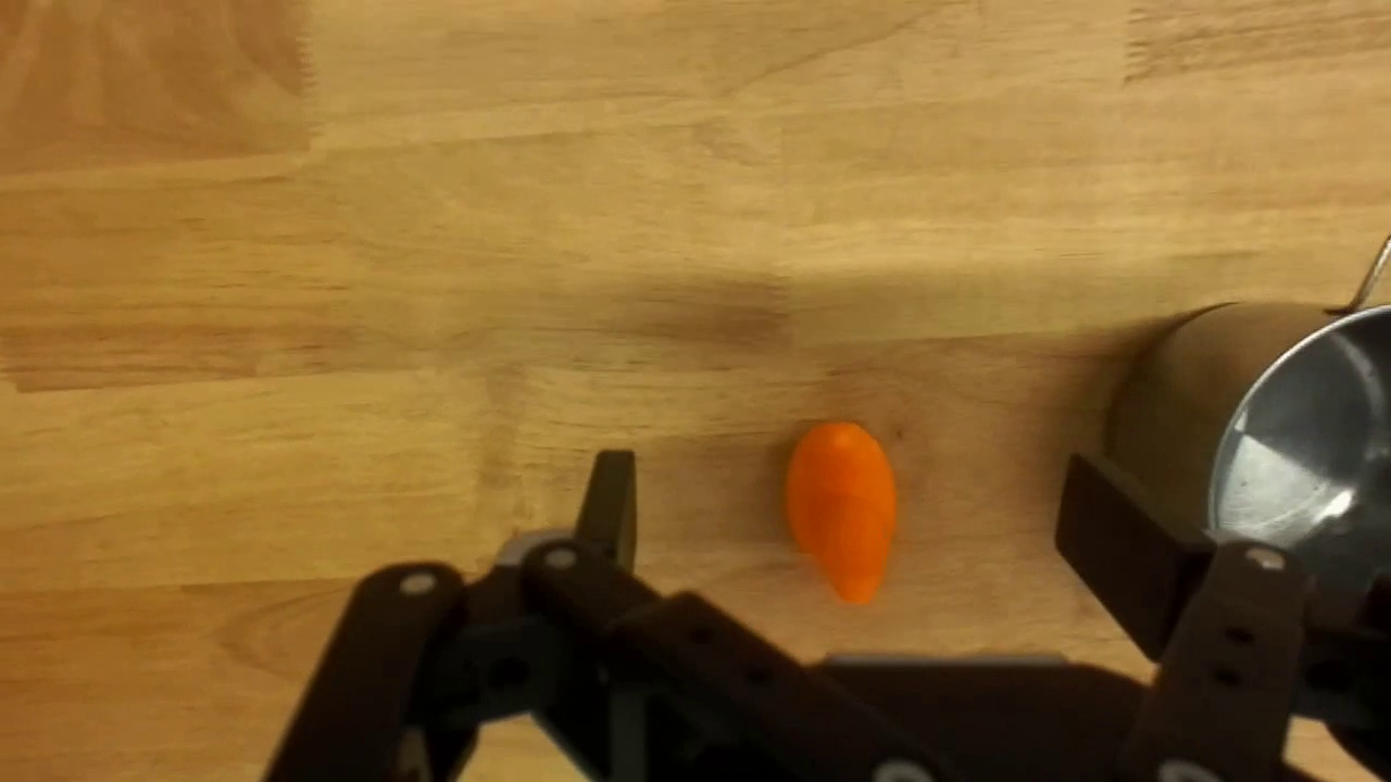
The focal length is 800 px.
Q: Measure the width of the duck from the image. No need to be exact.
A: The duck: about 4 cm.
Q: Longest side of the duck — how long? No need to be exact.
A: I make the duck about 6 cm.
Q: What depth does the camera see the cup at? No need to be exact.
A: Approximately 23 cm.
